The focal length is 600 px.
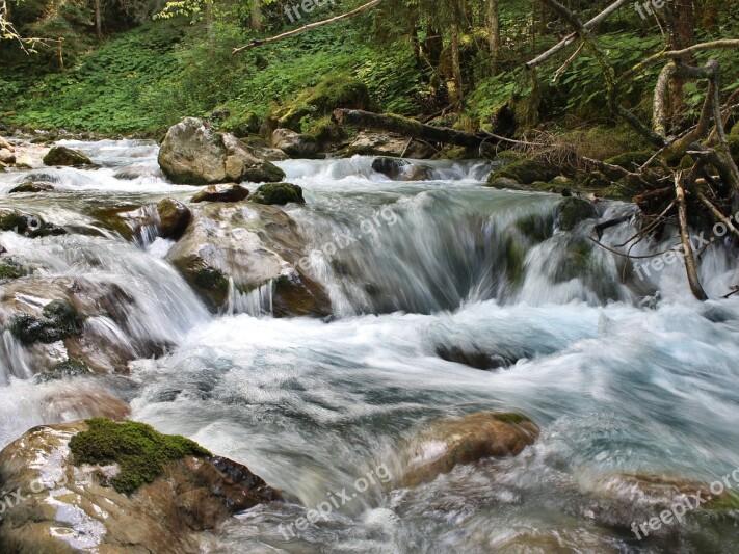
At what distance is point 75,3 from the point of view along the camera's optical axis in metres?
25.7

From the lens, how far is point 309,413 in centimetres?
418

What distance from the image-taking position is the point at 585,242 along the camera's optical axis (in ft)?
23.8

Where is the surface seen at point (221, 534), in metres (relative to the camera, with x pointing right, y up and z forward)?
(-0.67, -1.17, 2.69)

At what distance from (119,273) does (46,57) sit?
25.2 metres

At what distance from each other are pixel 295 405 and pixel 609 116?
29.7 ft

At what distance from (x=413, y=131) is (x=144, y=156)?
21.8 feet

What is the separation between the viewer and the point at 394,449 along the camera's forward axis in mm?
3658

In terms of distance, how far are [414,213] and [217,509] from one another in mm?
6021

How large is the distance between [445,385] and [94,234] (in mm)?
4314

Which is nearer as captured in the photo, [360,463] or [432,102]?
[360,463]

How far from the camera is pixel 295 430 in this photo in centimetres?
389

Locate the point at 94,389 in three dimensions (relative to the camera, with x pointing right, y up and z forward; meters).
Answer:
(-1.92, -0.78, 4.14)

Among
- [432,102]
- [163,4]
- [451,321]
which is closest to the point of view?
[451,321]

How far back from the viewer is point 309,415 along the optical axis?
4149mm

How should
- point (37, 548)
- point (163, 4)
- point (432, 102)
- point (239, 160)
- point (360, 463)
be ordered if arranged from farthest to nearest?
1. point (163, 4)
2. point (432, 102)
3. point (239, 160)
4. point (360, 463)
5. point (37, 548)

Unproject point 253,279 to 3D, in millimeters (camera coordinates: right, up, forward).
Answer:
(-1231, -22, 6291)

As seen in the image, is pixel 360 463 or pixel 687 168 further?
pixel 687 168

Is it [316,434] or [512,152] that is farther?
[512,152]

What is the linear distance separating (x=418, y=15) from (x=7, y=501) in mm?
12769

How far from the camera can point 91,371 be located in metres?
4.48

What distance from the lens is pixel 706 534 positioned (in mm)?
2772

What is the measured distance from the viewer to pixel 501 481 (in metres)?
3.25
